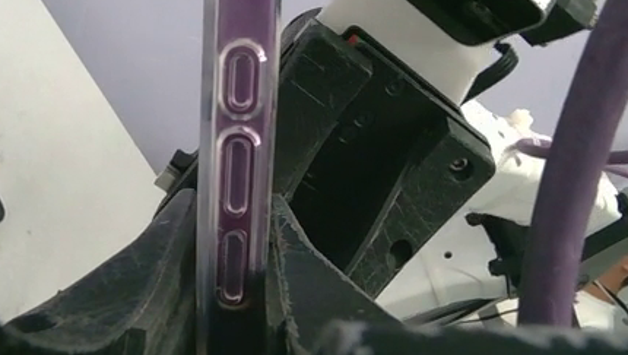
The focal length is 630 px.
[request] Is the cased phone at (243, 66) in front of the spot at (373, 73), as seen from the camera? Answer in JSON.
[reply] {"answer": true}
[request] Is the spot at (285, 266) in front of the spot at (86, 146), as seen from the camera? Answer in JSON.
[reply] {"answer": true}
[request] Is the spot at (120, 332) in front of the spot at (481, 168), as seen from the camera? Answer in JSON.
[reply] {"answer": true}
[request] Is the spot at (449, 317) in front of the spot at (92, 313), as seen from the camera? Answer in JSON.
[reply] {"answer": false}
[request] Checking: how far is the spot at (120, 332) from the cased phone at (243, 66) in cm? Answer in JSON.
[reply] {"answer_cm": 4.2}
